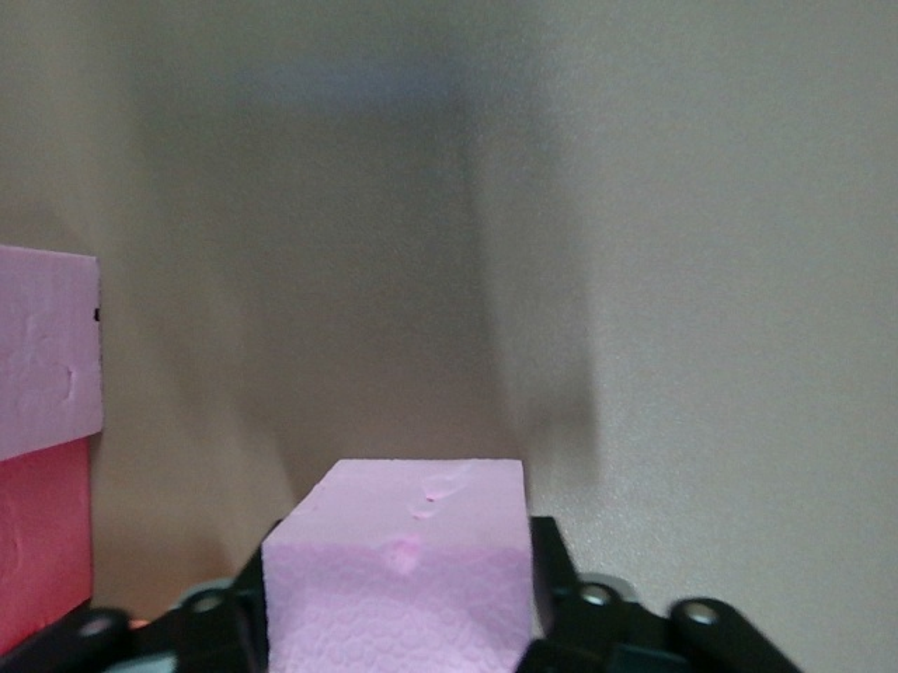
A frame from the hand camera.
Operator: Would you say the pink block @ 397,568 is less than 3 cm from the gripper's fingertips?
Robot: Nope.
